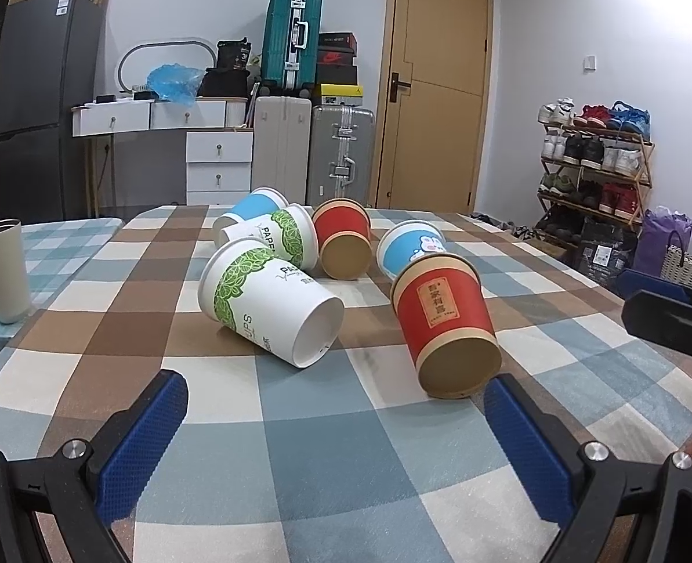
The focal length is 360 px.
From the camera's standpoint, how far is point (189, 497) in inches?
5.55

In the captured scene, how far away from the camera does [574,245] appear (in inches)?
68.31

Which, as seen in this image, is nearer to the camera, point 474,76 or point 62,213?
point 62,213

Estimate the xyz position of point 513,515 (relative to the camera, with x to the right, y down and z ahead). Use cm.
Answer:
(9.2, 12.7, 14.7)

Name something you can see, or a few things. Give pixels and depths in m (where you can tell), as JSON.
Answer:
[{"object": "red cup", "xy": [445, 329], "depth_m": 0.223}, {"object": "beige tumbler", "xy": [3, 271]}, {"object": "checked tablecloth", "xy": [333, 446], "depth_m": 0.192}, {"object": "white-and-green cup", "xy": [269, 300], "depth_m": 0.236}, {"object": "blue rabbit cup", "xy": [410, 248]}]

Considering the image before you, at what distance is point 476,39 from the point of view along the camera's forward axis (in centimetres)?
237.3

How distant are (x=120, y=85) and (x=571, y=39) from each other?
3106 mm

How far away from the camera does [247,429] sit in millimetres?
193

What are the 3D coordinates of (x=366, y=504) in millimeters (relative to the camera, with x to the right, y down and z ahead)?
(11, 113, 155)

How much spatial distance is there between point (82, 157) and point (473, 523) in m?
2.414

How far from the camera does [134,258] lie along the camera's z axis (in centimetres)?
40.4

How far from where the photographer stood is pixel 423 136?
8.513 ft

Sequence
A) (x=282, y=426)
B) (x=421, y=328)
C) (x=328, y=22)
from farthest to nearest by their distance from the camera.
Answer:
(x=328, y=22) → (x=421, y=328) → (x=282, y=426)

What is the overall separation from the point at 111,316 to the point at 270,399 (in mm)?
179

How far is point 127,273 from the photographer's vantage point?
362 millimetres

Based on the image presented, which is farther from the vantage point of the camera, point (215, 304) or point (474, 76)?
point (474, 76)

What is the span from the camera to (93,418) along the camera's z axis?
169 millimetres

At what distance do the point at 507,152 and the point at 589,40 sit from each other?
123.4 cm
